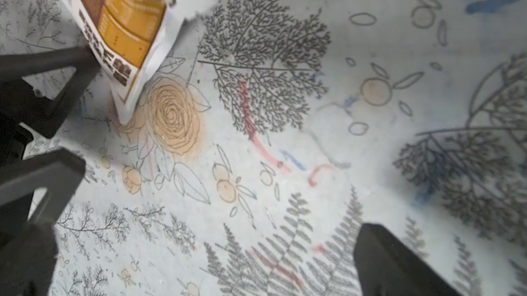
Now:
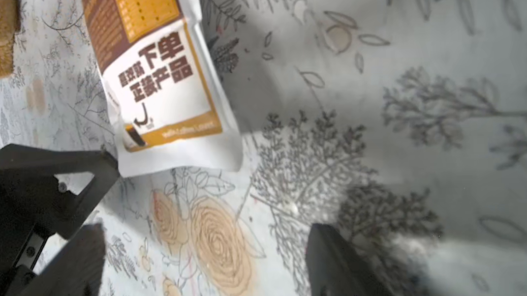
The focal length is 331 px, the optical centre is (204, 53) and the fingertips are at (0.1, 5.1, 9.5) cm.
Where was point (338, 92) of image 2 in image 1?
out of view
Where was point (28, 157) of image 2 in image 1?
[4, 63]
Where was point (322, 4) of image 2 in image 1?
out of view
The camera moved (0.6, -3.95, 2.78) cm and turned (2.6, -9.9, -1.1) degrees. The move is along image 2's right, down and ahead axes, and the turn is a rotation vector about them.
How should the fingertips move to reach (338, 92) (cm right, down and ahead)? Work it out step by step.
Match in image 1: out of view, so can't triangulate
Estimated depth ~ 9.6 cm
Right of the camera = (x - centre x) * depth / focal length = (338 - 204) * 9.6 / 331 = 3.9 cm
Down from the camera = (y - centre y) * depth / focal length = (92 - 53) * 9.6 / 331 = 1.1 cm
Offset = (right, down, depth) - fingertips = (3.9, 1.1, 9.6) - (0.1, 5.1, 9.5) = (3.8, -4.0, 0.1) cm
If I closed now, would that point be between the fingertips? no
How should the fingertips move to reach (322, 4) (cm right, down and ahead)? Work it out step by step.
Match in image 1: out of view, so can't triangulate
Estimated depth ~ 9.7 cm
Right of the camera = (x - centre x) * depth / focal length = (322 - 204) * 9.7 / 331 = 3.5 cm
Down from the camera = (y - centre y) * depth / focal length = (4 - 53) * 9.7 / 331 = -1.4 cm
Offset = (right, down, depth) - fingertips = (3.5, -1.4, 9.7) - (0.1, 5.1, 9.5) = (3.4, -6.5, 0.2) cm
If I closed now, would that point be between the fingertips? no
